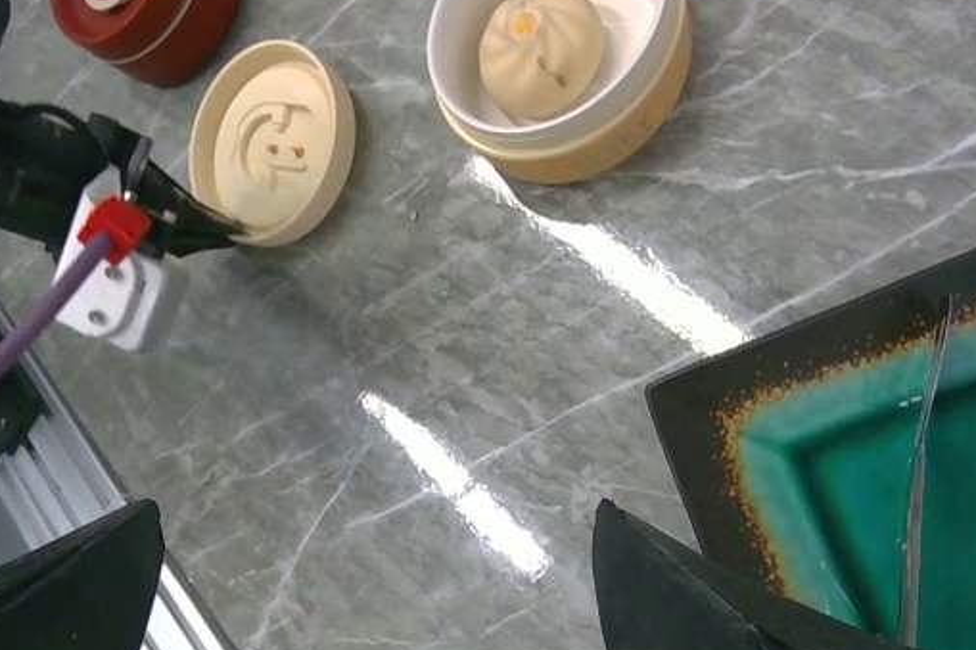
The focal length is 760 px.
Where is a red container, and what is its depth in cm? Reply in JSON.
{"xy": [158, 23], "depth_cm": 46.0}
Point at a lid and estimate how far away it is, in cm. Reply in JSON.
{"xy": [273, 144], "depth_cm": 46.0}
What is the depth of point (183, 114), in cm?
51.3
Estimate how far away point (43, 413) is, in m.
0.549
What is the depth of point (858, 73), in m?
0.316
